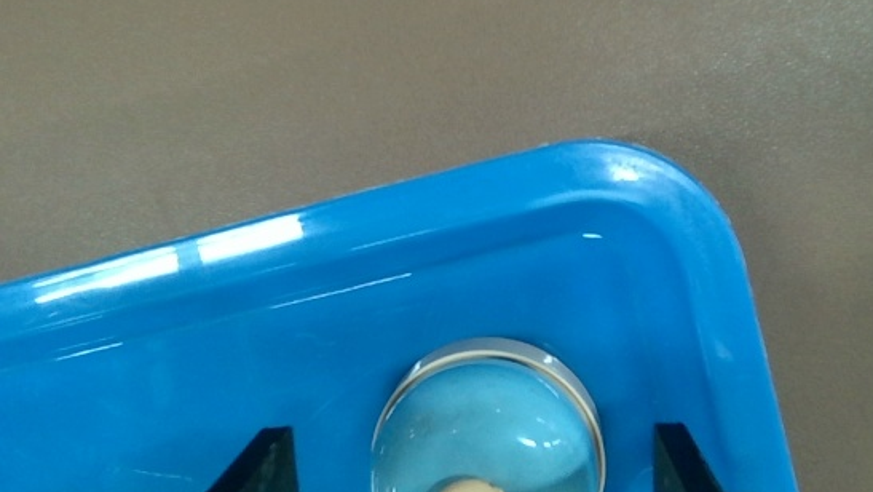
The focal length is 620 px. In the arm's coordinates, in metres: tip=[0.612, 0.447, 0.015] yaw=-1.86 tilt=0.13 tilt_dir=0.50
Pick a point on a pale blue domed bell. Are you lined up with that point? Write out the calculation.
Pale blue domed bell: at (487, 452)
Going straight down, the gripper lands at: (473, 436)
Gap right in the picture ≈ 0.007 m
Gap up in the picture ≈ 0.004 m
Picture right, in the arm's axes = (cos(yaw), sin(yaw)) = (cos(-1.86), sin(-1.86)) = (-0.285, -0.958)
Picture up, in the arm's axes = (-sin(yaw), cos(yaw)) = (0.958, -0.285)
Move = gap right * picture right + gap up * picture up = 0.007 * (-0.285, -0.958) + 0.004 * (0.958, -0.285) = (0.002, -0.008) m
Goal = tip + move = (0.612, 0.447) + (0.002, -0.008) = (0.614, 0.439) m
Distance to move = sqrt(0.002^2 + (-0.008)^2) = 0.008 m
Lined up (within 0.02 m)? 0.008 < 0.02, so yes
